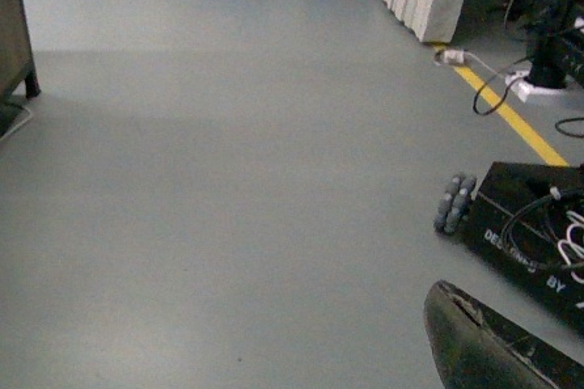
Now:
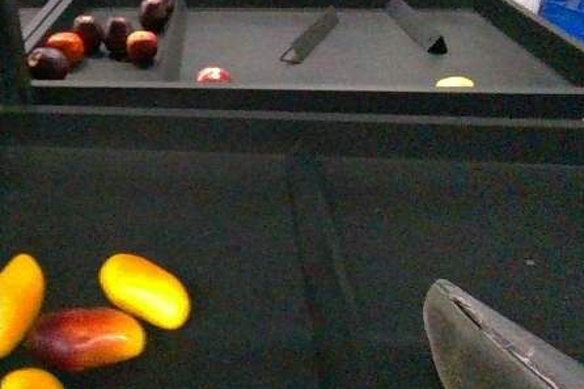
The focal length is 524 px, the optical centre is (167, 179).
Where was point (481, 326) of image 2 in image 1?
on the gripper
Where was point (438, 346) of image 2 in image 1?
on the gripper
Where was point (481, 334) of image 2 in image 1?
on the gripper
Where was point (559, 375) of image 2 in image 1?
on the gripper
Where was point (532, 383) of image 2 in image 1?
on the gripper
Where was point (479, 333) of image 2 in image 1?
on the gripper
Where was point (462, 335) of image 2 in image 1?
on the gripper
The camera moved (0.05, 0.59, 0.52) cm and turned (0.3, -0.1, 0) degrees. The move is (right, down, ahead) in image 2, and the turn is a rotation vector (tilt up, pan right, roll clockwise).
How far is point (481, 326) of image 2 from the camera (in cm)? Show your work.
In image 1: it moves with the camera, so can't triangulate
Depth by eye: about 8.4 cm
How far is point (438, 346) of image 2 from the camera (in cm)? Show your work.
In image 1: it moves with the camera, so can't triangulate
Depth by eye: about 9.6 cm
